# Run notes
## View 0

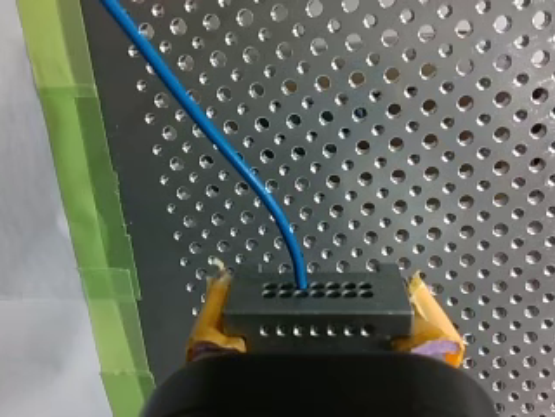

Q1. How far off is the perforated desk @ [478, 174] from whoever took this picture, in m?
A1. 0.310 meters.

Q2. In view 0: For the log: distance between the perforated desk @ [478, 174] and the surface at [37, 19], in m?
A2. 0.280 meters.

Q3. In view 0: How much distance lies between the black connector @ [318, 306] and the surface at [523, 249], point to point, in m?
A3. 0.246 meters.

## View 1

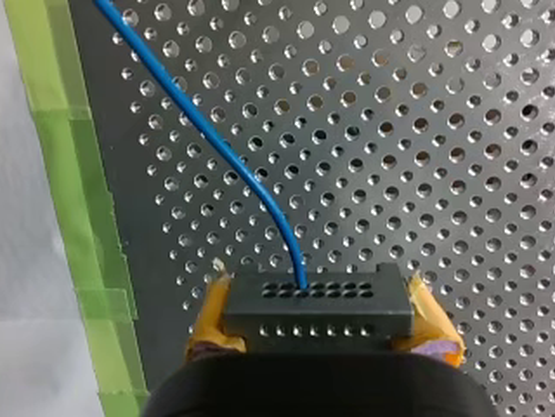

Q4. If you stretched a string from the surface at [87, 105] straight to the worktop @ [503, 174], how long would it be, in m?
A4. 0.258 meters.

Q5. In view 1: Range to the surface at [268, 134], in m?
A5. 0.322 meters.

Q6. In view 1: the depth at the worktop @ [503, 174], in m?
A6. 0.306 meters.

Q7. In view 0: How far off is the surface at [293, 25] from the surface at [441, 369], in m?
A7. 0.251 meters.

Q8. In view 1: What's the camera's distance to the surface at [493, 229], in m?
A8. 0.318 meters.

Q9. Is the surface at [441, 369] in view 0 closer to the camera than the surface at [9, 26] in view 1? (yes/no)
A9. Yes.

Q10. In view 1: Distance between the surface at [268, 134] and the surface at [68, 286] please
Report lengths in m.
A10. 0.190 meters.

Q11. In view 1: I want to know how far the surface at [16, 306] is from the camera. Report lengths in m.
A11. 0.409 meters.

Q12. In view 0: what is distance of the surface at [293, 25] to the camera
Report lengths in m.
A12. 0.299 meters.

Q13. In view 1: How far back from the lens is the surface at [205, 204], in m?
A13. 0.346 meters.

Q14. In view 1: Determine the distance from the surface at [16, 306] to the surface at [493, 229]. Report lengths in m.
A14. 0.350 meters.

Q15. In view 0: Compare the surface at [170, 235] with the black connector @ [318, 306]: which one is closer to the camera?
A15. The black connector @ [318, 306].

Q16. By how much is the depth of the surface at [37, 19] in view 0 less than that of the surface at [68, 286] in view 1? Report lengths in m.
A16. 0.064 meters.

